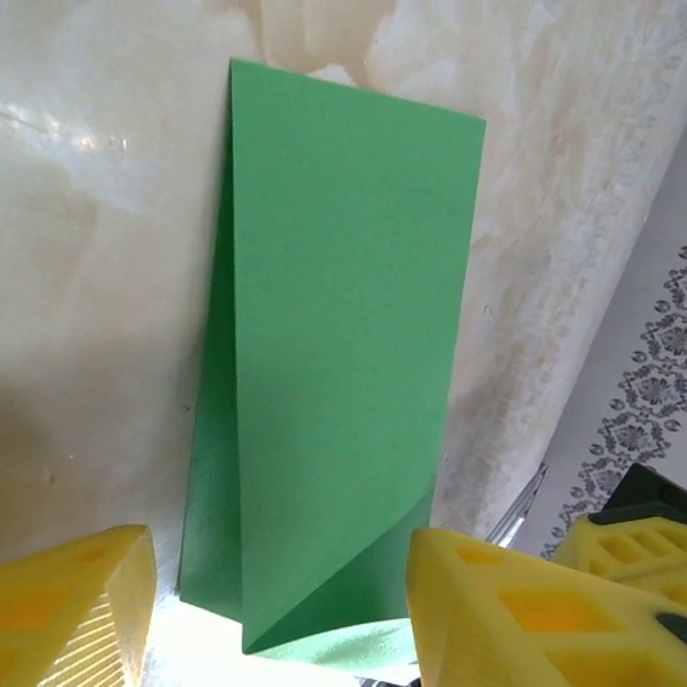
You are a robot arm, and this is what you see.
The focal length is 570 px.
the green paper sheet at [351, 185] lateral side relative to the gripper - right
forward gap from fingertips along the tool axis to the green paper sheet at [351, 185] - 4cm
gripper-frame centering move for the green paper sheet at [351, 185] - right 1cm, up 5cm
